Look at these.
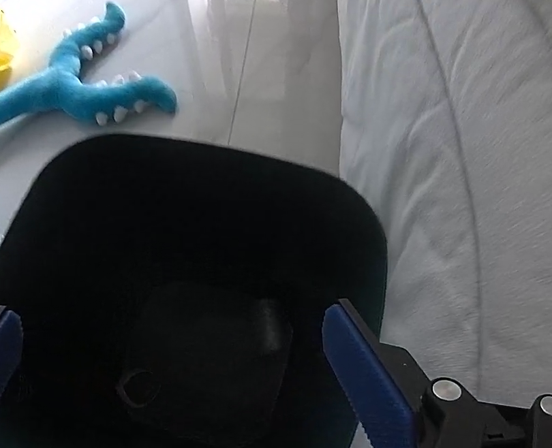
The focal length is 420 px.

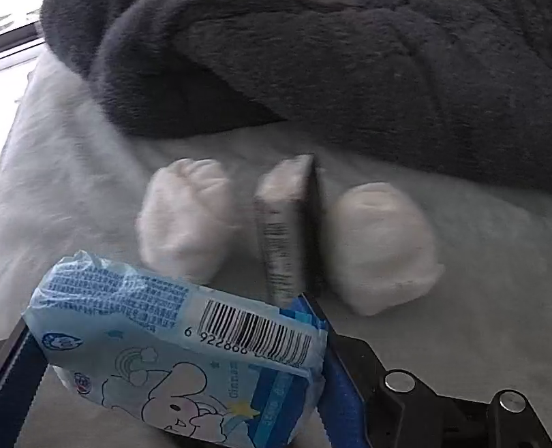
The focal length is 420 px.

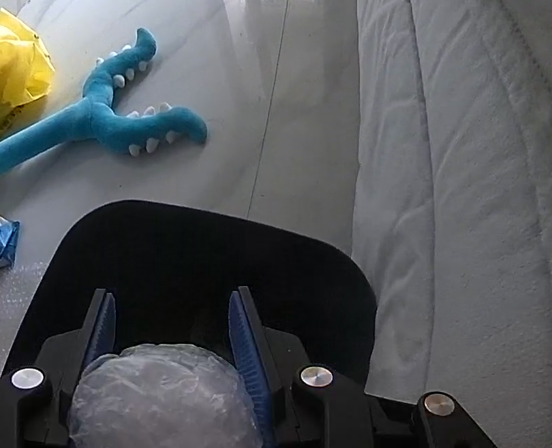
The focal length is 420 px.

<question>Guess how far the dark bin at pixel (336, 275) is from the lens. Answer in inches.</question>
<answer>Estimated at 10.0 inches.</answer>
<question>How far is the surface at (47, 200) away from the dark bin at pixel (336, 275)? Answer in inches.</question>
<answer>Somewhere around 20.9 inches.</answer>
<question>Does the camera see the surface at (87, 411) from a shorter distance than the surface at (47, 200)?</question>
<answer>Yes</answer>
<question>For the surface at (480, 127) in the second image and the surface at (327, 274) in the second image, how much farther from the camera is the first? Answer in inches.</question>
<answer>2.6 inches farther.</answer>
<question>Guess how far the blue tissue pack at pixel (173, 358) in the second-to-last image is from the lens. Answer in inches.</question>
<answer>3.6 inches, roughly.</answer>
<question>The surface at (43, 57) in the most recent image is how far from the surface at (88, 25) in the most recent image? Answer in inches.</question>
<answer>Close to 7.4 inches.</answer>
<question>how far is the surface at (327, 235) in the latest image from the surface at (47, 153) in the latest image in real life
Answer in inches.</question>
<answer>They're about 19.1 inches apart.</answer>
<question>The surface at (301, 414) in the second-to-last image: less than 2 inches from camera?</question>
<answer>No</answer>
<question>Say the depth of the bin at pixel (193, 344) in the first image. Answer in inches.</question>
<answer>It's roughly 17.4 inches from the lens.</answer>
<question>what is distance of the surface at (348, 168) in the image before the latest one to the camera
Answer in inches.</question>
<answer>12.3 inches from the camera.</answer>
